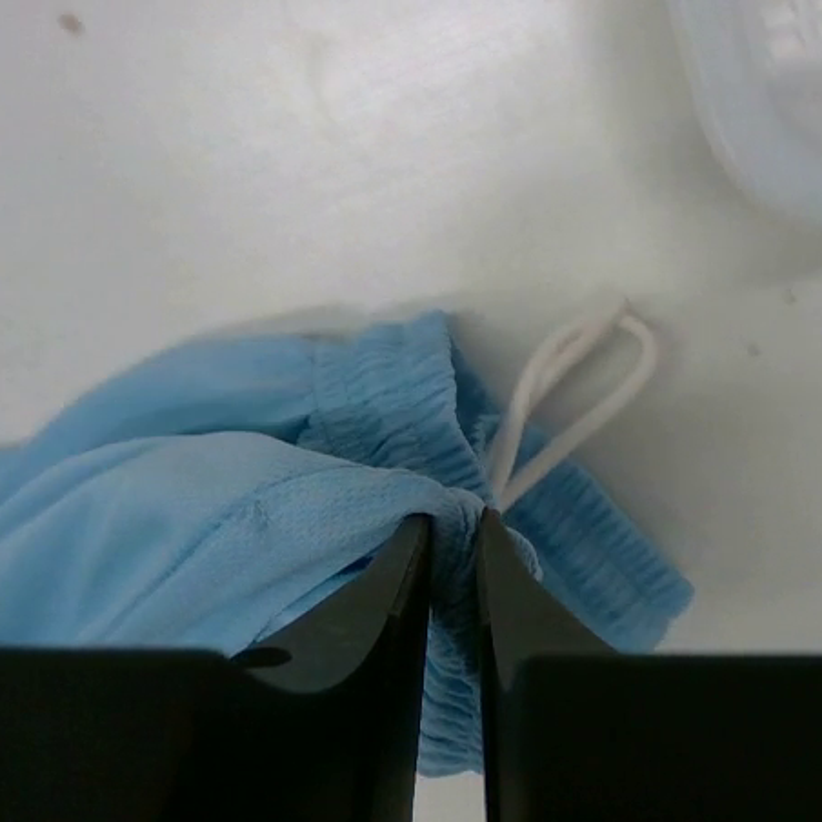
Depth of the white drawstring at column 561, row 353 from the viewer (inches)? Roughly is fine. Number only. 10
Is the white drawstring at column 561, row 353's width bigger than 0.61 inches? yes
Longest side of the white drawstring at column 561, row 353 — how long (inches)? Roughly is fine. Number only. 3
